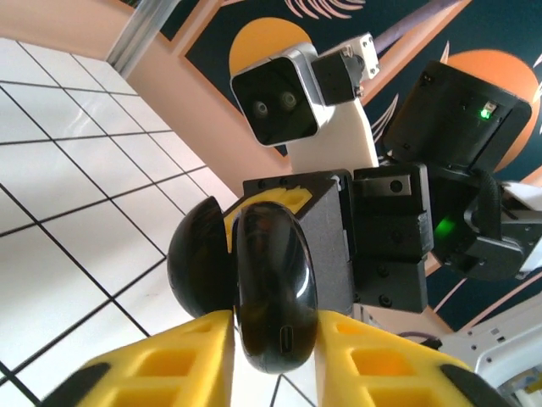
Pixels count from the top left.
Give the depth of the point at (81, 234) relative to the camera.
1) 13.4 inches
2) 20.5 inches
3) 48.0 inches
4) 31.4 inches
1)
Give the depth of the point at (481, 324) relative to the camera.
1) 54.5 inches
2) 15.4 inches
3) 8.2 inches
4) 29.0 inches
2)
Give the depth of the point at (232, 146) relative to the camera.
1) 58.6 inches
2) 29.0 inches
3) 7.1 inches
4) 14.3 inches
2)
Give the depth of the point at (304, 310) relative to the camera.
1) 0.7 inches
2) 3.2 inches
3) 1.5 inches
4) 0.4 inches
2)
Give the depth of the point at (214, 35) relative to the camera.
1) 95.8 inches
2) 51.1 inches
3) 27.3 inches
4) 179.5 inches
3)
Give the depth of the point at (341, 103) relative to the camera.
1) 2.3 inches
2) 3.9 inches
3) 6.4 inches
3)
